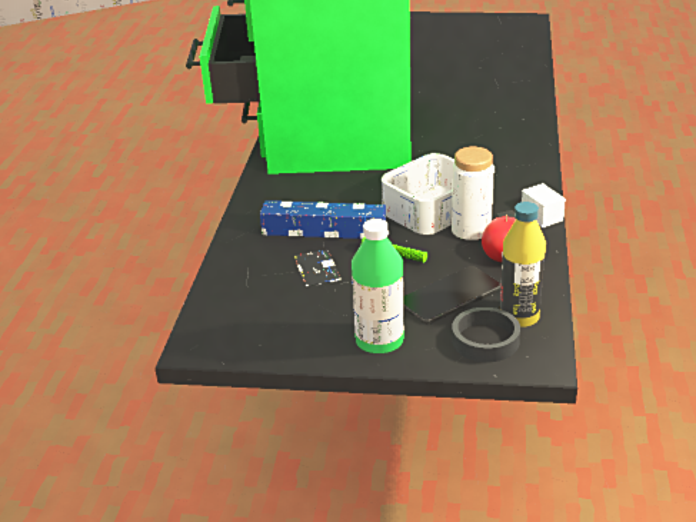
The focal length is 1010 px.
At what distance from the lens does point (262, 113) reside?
1.721 m

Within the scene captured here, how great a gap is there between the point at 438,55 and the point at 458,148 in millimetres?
434

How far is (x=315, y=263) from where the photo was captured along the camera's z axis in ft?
5.041

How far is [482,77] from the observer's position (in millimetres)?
2088

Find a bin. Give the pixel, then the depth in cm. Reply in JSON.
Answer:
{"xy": [422, 185], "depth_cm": 170.5}

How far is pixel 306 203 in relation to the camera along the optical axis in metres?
1.610

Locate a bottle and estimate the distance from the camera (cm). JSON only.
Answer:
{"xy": [378, 291], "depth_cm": 129.3}

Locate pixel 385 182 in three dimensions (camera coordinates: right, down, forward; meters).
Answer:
(0.059, -0.125, 1.617)

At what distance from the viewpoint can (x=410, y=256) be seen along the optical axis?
1519 millimetres

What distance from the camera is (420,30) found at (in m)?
2.319

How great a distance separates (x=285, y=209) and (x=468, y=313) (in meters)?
0.377

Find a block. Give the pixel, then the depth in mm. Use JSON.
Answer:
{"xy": [546, 203], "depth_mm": 1578}

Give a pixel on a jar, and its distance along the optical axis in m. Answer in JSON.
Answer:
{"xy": [472, 192], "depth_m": 1.518}

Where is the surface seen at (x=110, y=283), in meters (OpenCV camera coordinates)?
(-0.604, 0.059, 2.600)

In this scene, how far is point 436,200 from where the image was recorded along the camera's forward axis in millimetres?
1567

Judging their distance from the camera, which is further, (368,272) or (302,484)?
(302,484)

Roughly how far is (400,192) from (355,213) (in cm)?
8.0

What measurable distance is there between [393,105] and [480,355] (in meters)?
0.560

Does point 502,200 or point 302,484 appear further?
point 302,484

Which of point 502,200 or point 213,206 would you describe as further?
point 213,206

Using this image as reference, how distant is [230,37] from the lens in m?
1.909
